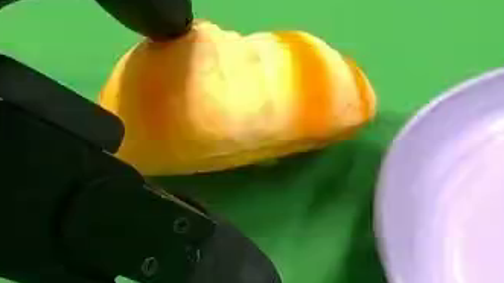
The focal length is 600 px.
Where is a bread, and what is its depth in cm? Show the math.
Pixel: (212, 99)
Endpoints: (223, 31), (250, 163)
Size in pixels = √((250 − 223)² + (163 − 31)²) = 135 px
Real size ≈ 4.3 cm
Distance from the camera = focal length × real size ÷ size in pixels = 600 × 4.3 ÷ 135 = 19.1 cm
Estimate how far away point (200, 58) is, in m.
0.185
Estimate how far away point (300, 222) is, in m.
0.213
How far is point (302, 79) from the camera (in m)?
0.199
